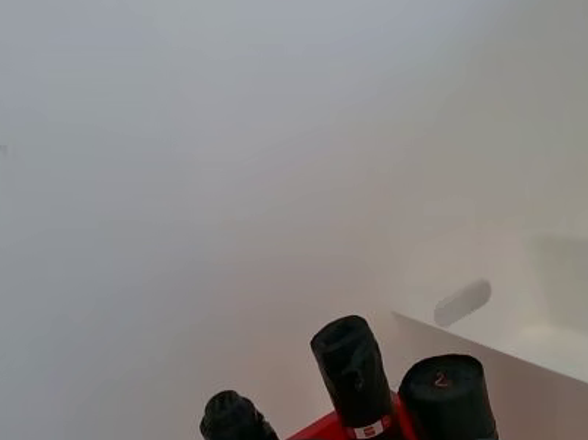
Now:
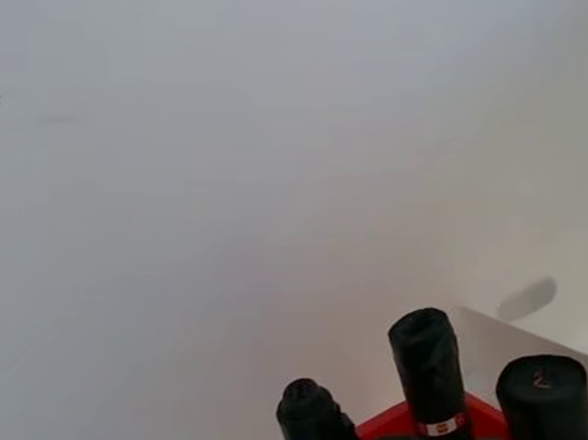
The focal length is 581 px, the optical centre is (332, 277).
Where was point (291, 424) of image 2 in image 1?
[214, 435]
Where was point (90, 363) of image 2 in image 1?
[26, 387]
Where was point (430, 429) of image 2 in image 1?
[358, 432]
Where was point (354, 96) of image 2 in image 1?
[278, 114]
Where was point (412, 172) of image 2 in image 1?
[342, 184]
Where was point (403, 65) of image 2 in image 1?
[326, 82]
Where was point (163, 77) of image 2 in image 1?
[84, 105]
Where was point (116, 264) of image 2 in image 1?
[48, 289]
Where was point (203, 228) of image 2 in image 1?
[134, 249]
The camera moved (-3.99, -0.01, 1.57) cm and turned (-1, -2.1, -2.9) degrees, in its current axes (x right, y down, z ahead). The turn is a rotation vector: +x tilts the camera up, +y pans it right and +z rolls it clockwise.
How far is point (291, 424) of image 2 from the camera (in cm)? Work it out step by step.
Match in image 1: (214, 435)
Lens distortion: small
Without the rotation = (214, 435) rotated by (1, 2.1, 2.9) degrees = (229, 418)
Shift in x = 229 - 291 = -62 px
Pixels from centre = 229 - 332 = -103 px
Depth = (focal length * move right - pixels from centre * move ahead) / shift = (581 * (-3.99) - (-103) * 1.57) / (-62) = (-2318.19 - (-161.71)) / (-62) = -2156.48 / (-62) = 34.8 cm
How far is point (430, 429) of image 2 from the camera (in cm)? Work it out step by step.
Match in image 1: (358, 432)
Lens distortion: small
Without the rotation = (358, 432) rotated by (1, 2.1, 2.9) degrees = (372, 423)
Shift in x = 372 - 430 = -58 px
Pixels from centre = 372 - 332 = 40 px
Depth = (focal length * move right - pixels from centre * move ahead) / shift = (581 * (-3.99) - 40 * 1.57) / (-58) = (-2318.19 - 62.8) / (-58) = -2380.99 / (-58) = 41.1 cm
